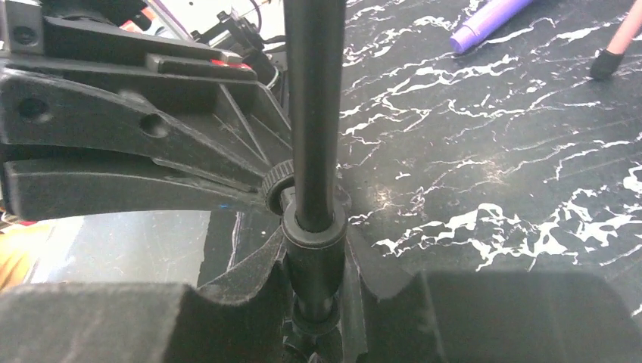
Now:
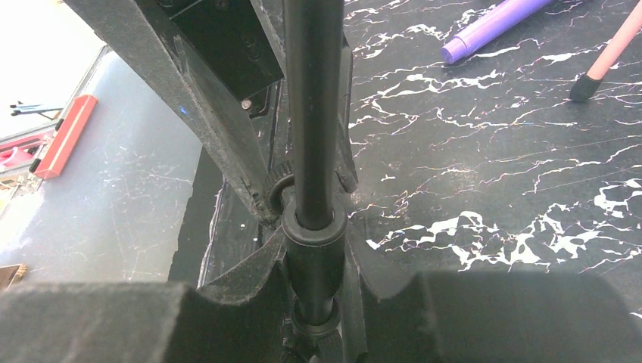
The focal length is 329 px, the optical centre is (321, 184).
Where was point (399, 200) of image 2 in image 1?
[415, 197]
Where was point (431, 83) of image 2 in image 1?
[441, 75]
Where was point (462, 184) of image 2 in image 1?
[479, 176]
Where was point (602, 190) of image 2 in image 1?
[632, 171]
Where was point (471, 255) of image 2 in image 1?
[492, 248]
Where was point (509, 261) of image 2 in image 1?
[533, 253]
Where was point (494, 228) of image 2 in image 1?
[515, 219]
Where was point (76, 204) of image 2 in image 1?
[111, 222]
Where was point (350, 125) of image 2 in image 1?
[363, 126]
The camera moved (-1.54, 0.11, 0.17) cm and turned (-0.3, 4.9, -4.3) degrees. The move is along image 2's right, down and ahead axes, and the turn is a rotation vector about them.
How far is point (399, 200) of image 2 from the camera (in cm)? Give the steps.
In image 1: (415, 197)
Lens distortion: small
Corrected for the turn = (415, 197) rotated by (0.3, -4.9, 4.3) degrees = (384, 201)
Shift in x = 384 − 399 = -15 px
Pixels from centre = 384 − 321 = 63 px
Depth = (focal length × move right − pixels from centre × move ahead) ÷ shift = (329 × (-1.54) − 63 × 0.17) ÷ (-15) = (-506.66 − 10.71) ÷ (-15) = -517.37 ÷ (-15) = 34.5 cm
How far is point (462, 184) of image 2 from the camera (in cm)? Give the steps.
In image 1: (479, 176)
Lens distortion: small
Corrected for the turn = (479, 176) rotated by (0.3, -4.9, 4.3) degrees = (446, 185)
Shift in x = 446 − 462 = -16 px
Pixels from centre = 446 − 321 = 125 px
Depth = (focal length × move right − pixels from centre × move ahead) ÷ shift = (329 × (-1.54) − 125 × 0.17) ÷ (-16) = (-506.66 − 21.25) ÷ (-16) = -527.91 ÷ (-16) = 33.0 cm
